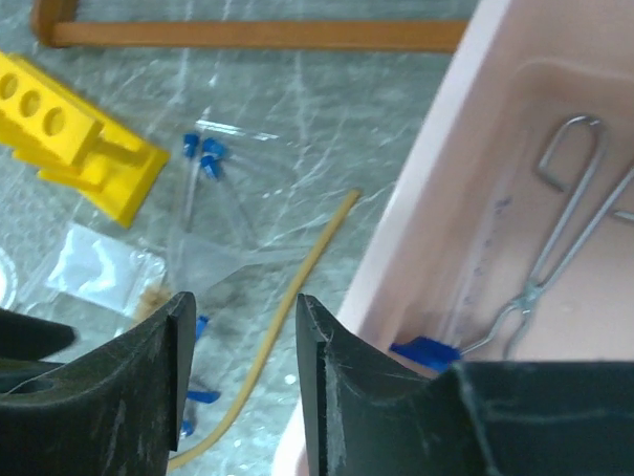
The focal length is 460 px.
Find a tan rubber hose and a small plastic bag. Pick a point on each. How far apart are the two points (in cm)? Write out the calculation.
Tan rubber hose: pixel (197, 450), depth ≈ 37.0 cm
Small plastic bag: pixel (105, 272), depth ≈ 39.9 cm
Gap in the image plane ≈ 16.7 cm
Depth gap = 39.9 - 37.0 = 2.9 cm
Distance = √(gap in the image plane² + depth gap²) = √(16.7² + 2.9²) = 16.9 cm
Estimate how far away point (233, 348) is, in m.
0.367
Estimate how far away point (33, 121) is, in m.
0.345
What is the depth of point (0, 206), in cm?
47.6
